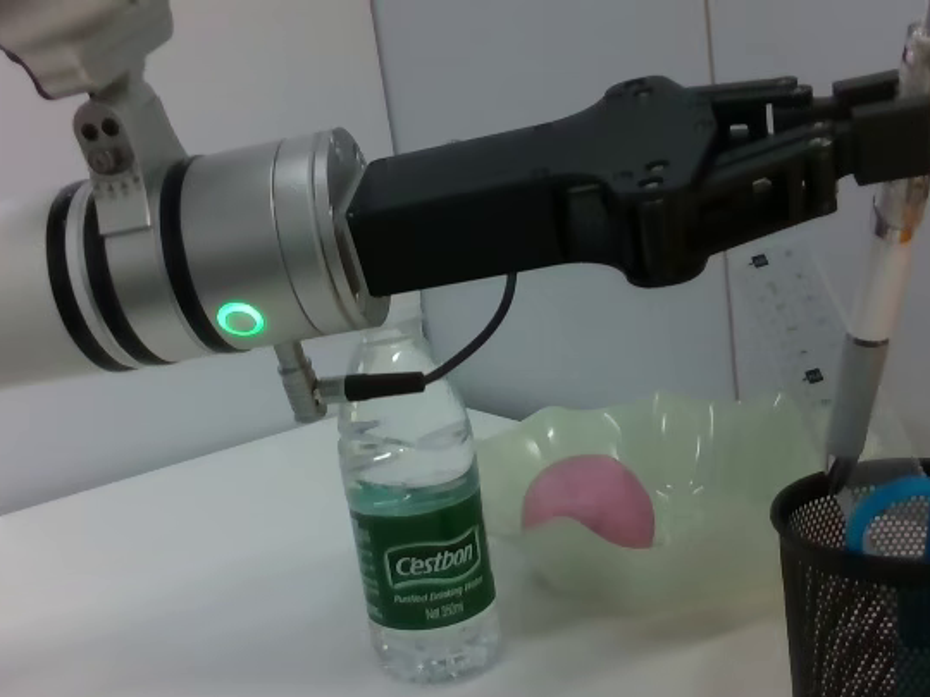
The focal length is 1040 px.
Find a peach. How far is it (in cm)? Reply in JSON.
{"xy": [593, 499], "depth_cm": 51.5}
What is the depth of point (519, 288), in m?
0.82
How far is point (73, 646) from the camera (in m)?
0.56
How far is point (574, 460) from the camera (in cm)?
54.1
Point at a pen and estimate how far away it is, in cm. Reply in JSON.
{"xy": [880, 259], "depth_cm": 31.4}
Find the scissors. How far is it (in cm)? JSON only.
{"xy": [903, 517], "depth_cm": 30.1}
